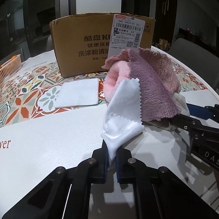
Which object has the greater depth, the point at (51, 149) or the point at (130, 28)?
the point at (130, 28)

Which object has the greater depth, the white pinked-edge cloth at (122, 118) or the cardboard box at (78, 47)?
the cardboard box

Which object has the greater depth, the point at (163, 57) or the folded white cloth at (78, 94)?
the folded white cloth at (78, 94)

